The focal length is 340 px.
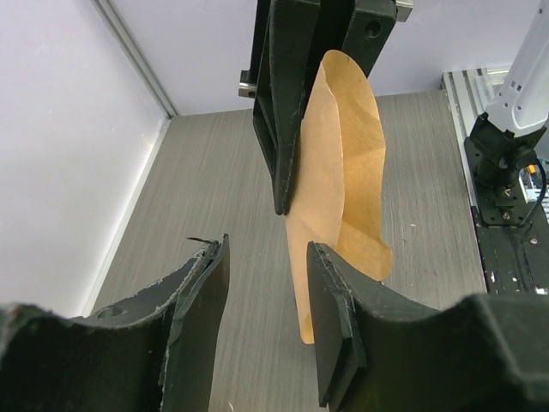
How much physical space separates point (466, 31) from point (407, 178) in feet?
1.127

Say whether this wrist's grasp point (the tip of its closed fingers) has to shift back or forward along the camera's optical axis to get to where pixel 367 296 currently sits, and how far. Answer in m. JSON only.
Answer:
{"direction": "back", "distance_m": 0.065}

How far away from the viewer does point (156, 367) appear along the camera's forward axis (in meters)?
0.063

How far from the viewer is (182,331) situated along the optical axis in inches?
3.15

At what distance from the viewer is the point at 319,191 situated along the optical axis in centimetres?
16.4

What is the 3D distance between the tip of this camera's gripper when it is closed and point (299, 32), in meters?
0.106

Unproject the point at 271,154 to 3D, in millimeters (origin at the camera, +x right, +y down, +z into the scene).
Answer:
(-2, -36, 224)

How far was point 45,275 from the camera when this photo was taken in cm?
59.7

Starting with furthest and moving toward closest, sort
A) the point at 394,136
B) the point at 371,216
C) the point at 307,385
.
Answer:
the point at 394,136, the point at 307,385, the point at 371,216

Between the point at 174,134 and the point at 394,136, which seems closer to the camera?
the point at 394,136

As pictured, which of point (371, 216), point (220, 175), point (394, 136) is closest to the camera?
point (371, 216)

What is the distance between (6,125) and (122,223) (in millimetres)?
295

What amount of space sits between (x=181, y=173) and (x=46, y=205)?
0.951 ft

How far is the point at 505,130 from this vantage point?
0.474 metres

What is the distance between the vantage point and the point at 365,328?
0.221ft

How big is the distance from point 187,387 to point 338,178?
0.324ft

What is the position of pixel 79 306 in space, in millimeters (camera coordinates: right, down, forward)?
(-389, 197, 663)

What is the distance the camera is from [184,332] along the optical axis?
8.2 cm

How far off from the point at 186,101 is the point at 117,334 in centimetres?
97.1

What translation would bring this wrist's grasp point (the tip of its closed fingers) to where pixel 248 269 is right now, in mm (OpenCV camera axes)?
(-46, 96, 474)

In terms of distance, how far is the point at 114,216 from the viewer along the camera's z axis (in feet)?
2.507

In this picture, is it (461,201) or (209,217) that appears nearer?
(461,201)

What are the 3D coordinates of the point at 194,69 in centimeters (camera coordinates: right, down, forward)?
(-20.5, -34.9, 84.8)

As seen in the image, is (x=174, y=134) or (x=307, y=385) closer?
(x=307, y=385)

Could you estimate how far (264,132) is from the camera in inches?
9.13

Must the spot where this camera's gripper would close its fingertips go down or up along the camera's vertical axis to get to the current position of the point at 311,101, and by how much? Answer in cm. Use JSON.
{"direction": "up", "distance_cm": 7.1}

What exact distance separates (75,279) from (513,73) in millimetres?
804
